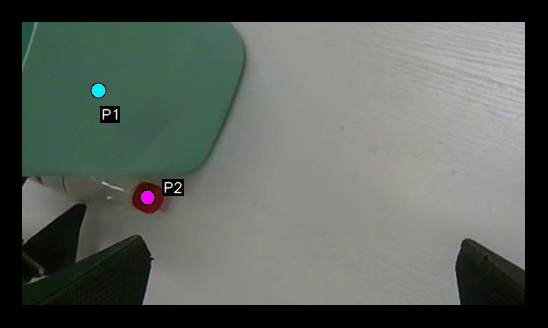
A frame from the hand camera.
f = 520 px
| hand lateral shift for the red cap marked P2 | left by 18 centimeters |
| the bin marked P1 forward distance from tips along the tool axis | 21 centimeters |
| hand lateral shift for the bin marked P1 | left by 16 centimeters |
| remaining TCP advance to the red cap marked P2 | 26 centimeters |
